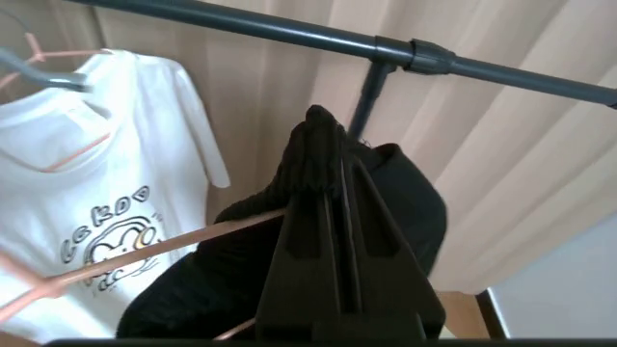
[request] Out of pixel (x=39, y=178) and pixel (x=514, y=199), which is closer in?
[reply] pixel (x=39, y=178)
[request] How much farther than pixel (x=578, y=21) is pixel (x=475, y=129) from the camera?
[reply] 16.5 cm
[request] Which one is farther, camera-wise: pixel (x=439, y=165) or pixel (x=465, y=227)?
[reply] pixel (x=465, y=227)
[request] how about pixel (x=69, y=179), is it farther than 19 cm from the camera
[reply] yes
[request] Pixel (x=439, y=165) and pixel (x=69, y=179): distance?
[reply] 74.5 cm
